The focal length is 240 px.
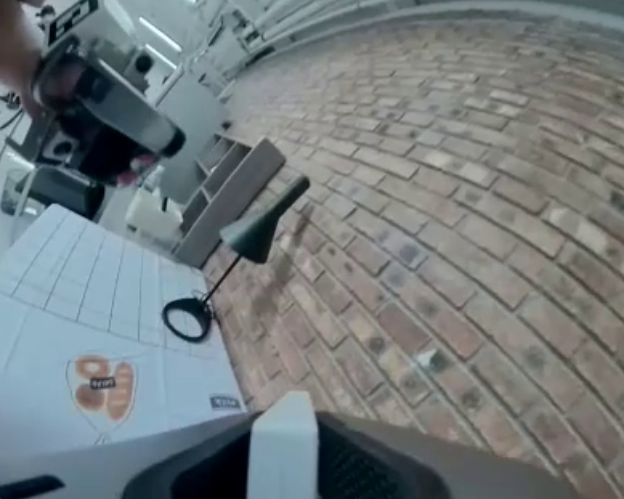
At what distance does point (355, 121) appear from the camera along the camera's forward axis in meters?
0.869

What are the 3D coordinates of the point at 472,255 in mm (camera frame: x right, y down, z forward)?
(304, 2, 425)

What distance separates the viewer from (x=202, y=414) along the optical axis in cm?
43.3

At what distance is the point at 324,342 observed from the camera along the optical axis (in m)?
0.511

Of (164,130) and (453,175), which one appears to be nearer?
(164,130)

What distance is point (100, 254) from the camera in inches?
23.49

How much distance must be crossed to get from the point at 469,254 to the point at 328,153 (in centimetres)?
60.1

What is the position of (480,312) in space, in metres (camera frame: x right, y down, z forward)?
(0.294, 0.096, 0.369)

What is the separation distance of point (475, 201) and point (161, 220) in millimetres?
1030

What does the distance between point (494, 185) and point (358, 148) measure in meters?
0.432

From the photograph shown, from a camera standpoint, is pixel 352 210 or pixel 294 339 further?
pixel 352 210

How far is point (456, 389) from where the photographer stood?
1.075 ft

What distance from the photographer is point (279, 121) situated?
4.267ft

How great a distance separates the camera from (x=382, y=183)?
64.2 centimetres

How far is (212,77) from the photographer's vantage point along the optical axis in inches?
104.27

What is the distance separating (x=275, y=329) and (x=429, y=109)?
2.579ft

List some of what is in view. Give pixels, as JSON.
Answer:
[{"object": "remote", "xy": [284, 486]}]

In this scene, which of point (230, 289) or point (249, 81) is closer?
point (230, 289)
